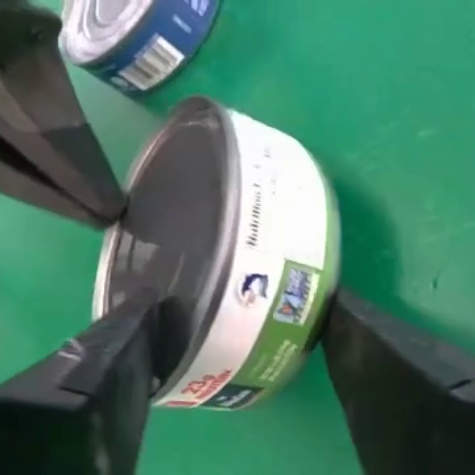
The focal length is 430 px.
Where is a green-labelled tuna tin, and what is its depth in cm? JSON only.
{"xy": [223, 239], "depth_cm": 9.1}
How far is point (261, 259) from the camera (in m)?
0.09
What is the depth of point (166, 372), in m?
0.10
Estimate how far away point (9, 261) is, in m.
0.27
